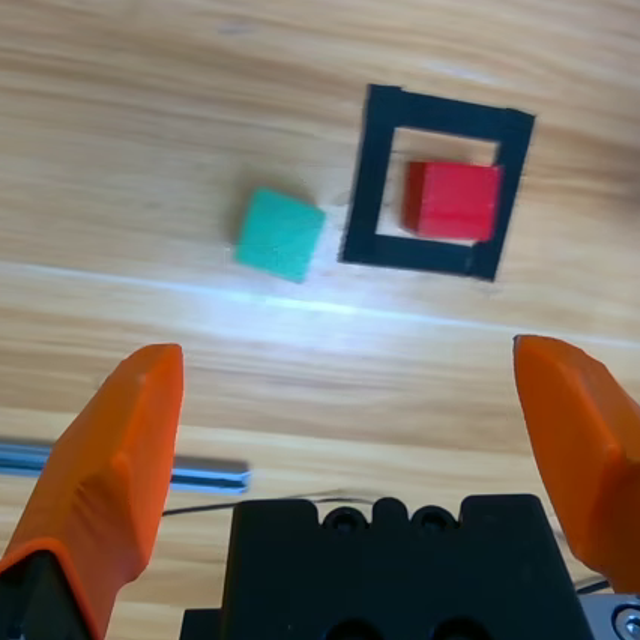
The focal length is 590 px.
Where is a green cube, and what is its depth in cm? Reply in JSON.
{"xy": [280, 235], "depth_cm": 31.2}
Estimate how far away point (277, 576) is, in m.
0.070
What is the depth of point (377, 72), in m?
0.331
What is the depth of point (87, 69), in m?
0.315
